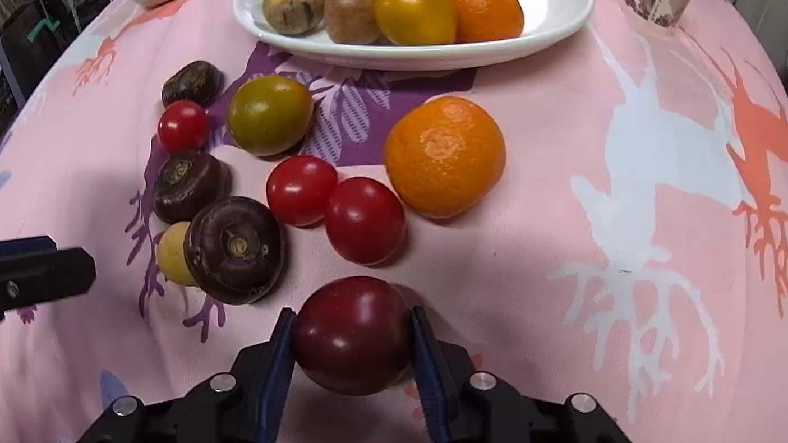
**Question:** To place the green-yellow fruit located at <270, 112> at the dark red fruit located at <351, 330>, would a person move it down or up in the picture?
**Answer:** down

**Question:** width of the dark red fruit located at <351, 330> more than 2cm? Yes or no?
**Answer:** yes

